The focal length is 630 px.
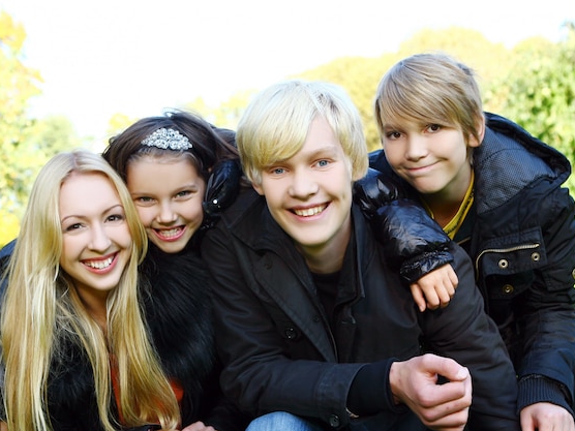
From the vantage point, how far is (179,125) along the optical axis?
304cm

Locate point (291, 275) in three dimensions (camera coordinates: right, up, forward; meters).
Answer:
(0.01, -0.23, 2.44)

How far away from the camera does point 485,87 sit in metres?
15.6

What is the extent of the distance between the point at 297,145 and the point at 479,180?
34.3 inches

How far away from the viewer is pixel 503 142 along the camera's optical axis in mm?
2825

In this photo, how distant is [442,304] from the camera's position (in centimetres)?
231

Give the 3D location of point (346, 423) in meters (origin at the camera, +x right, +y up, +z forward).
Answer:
(0.20, -0.70, 2.15)

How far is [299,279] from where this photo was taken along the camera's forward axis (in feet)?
7.96

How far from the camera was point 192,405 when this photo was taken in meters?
2.75

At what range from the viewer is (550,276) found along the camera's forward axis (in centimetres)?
269

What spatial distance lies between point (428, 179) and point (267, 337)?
0.98 metres

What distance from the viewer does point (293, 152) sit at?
2350 millimetres

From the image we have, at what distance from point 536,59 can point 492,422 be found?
12.9 metres

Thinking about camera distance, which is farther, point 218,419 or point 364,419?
point 218,419

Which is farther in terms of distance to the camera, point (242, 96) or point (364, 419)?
point (242, 96)

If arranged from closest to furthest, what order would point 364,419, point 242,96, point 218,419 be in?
point 364,419 → point 218,419 → point 242,96

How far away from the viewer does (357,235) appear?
2.44 m

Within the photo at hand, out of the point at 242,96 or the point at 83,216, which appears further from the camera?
the point at 242,96

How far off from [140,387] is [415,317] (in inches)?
46.9

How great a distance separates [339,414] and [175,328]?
881mm

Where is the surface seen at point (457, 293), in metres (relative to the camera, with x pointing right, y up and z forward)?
(0.63, -0.29, 2.35)

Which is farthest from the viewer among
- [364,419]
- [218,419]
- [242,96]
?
[242,96]

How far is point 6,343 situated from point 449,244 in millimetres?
1842
